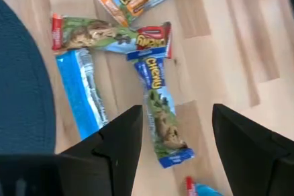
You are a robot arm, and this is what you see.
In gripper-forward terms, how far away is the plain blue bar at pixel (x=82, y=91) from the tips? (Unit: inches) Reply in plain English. Counting only the direction the gripper points, the plain blue bar at pixel (x=82, y=91) is ahead of the jaw tips by 3.5 inches.
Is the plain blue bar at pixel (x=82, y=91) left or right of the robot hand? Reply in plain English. To bring the tool in line with the plain blue bar at pixel (x=82, y=91), nudge it left.
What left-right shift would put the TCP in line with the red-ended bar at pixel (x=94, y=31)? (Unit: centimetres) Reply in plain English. Compared with the fingertips, the red-ended bar at pixel (x=94, y=31) sits off to the side by 7.5 centimetres left.
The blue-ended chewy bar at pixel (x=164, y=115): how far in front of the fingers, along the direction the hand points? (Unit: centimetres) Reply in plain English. Moving straight along its axis, the tool tip reaches the level of the blue-ended chewy bar at pixel (x=164, y=115) after 9.9 centimetres.
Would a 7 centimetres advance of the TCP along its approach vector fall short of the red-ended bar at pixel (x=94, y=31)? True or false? True.
